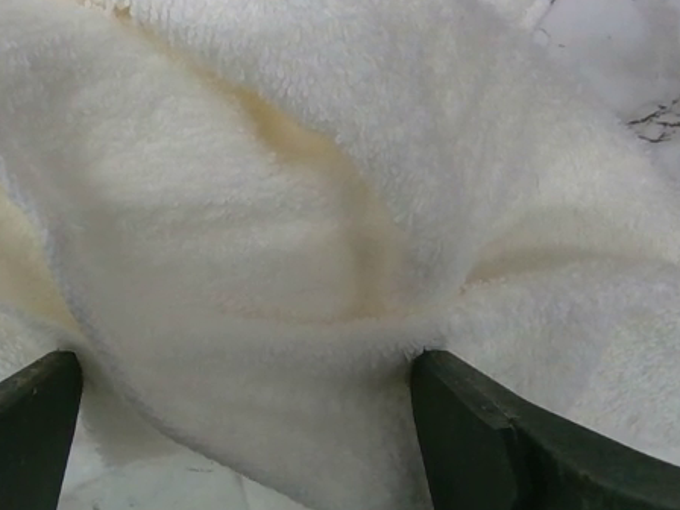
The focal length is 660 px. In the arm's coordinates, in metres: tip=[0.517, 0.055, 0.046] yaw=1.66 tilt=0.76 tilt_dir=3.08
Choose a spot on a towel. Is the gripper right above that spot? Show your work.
Towel: pixel (179, 144)
Where the gripper would land: (246, 363)
Gap right in the picture ≈ -0.014 m
Gap up in the picture ≈ 0.047 m
Picture right, in the arm's axes = (cos(yaw), sin(yaw)) = (cos(1.66), sin(1.66)) = (-0.089, 0.996)
Picture up, in the arm's axes = (-sin(yaw), cos(yaw)) = (-0.996, -0.089)
Move = gap right · picture right + gap up · picture up = -0.014 · (-0.089, 0.996) + 0.047 · (-0.996, -0.089) = (-0.046, -0.018) m
Target = tip + move = (0.517, 0.055) + (-0.046, -0.018) = (0.471, 0.037) m
Length of the move = √((-0.046)² + (-0.018)²) = 0.049 m
Lined up (within 0.02 m)? 0.049 ≥ 0.02, so no
